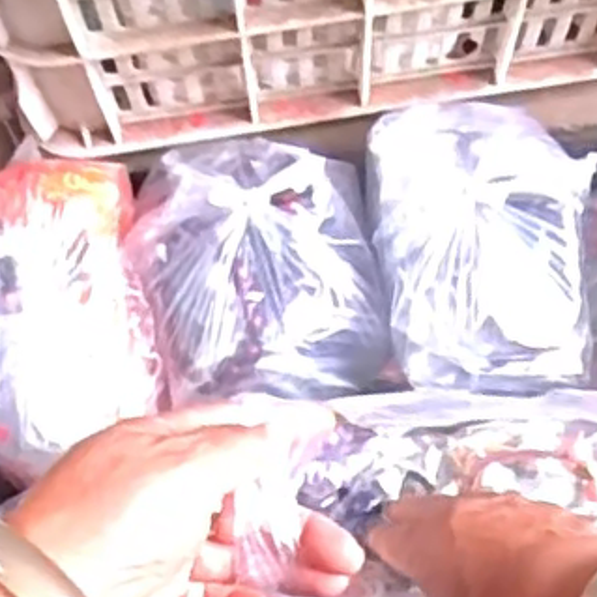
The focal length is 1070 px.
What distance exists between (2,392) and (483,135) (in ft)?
0.993

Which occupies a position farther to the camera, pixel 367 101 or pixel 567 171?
pixel 367 101

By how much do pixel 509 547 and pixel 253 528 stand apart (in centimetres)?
9.9

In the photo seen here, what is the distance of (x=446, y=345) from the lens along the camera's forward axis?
564mm

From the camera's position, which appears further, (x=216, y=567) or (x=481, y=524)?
(x=481, y=524)

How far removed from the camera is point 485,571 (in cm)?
38.9

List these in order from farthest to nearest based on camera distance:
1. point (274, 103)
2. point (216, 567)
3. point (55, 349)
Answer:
point (274, 103), point (55, 349), point (216, 567)

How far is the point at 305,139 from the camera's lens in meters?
0.653

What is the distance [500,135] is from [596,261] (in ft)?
0.330

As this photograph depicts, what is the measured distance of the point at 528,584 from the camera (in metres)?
0.375

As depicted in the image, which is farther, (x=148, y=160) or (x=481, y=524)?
(x=148, y=160)

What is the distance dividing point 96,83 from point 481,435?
0.283 metres

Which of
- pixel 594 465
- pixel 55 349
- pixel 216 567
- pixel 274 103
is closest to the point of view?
pixel 216 567

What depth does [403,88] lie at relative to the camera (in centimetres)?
65.0

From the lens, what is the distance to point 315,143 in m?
0.650

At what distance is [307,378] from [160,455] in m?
0.278

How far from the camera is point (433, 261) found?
22.18 inches

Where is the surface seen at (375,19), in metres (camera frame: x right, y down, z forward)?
(0.041, -0.149, 0.586)

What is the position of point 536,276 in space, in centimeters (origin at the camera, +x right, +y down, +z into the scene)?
(12.7, -1.2, 57.4)

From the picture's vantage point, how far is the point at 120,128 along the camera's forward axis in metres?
0.640

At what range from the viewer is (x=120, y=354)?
0.581m

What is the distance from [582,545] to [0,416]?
321 mm

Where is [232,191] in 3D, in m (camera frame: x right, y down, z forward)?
(-0.036, -0.058, 0.586)
